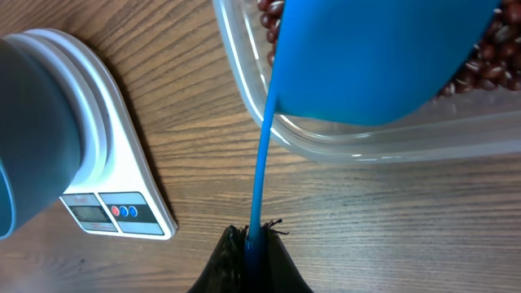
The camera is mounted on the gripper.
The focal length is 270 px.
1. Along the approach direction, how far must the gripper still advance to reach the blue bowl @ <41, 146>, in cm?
9.1
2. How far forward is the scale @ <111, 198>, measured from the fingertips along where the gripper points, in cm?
15.1
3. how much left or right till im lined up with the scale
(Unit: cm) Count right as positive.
-15.3
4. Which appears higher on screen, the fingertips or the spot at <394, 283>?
the fingertips
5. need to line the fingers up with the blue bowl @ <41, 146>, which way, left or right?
left
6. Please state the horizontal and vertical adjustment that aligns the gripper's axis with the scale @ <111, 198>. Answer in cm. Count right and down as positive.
-15.3, 9.2
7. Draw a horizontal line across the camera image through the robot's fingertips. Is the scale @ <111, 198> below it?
no
